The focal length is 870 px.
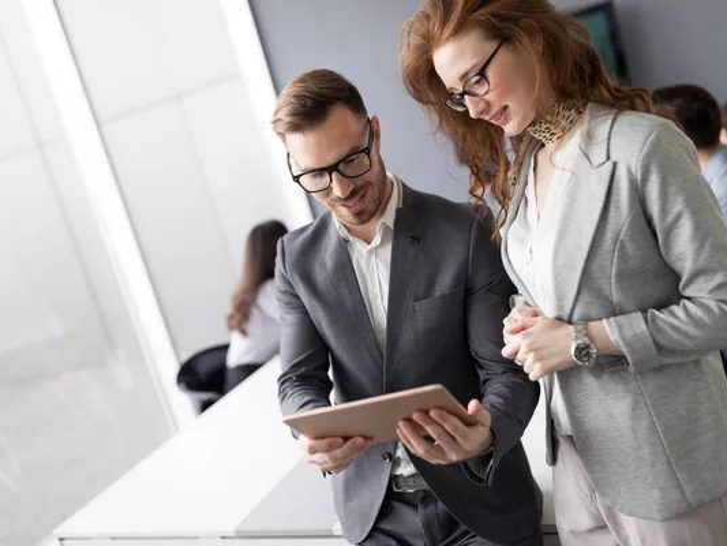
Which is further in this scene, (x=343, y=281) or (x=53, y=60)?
(x=53, y=60)

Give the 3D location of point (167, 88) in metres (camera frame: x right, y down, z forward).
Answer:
(-1.30, -1.22, 5.73)

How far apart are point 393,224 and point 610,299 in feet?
1.91

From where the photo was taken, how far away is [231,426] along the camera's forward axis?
3387 millimetres

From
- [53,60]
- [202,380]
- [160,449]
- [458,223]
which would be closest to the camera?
[458,223]

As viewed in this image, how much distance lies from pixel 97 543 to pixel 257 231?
1795mm

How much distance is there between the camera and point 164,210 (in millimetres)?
5700

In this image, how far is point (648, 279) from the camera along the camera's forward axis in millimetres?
1419

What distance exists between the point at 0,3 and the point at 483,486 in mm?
4010

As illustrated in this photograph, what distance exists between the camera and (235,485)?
282cm

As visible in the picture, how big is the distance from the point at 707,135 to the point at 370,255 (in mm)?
1639

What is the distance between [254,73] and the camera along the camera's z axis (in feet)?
19.9

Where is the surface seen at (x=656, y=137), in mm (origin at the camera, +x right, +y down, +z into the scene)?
(457, -212, 1360)

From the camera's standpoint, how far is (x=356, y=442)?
5.45 feet

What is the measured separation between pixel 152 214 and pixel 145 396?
1.19m

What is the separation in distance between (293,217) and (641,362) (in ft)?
16.2

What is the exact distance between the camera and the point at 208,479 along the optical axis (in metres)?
2.94

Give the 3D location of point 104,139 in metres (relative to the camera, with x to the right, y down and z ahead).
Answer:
(-1.62, -0.83, 5.42)

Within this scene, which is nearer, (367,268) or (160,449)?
(367,268)

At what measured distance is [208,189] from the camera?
5.94 meters

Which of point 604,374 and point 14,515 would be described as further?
point 14,515

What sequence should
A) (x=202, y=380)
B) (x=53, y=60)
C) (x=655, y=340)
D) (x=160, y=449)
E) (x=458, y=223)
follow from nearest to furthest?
(x=655, y=340) → (x=458, y=223) → (x=160, y=449) → (x=202, y=380) → (x=53, y=60)

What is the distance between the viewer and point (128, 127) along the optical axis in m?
5.54
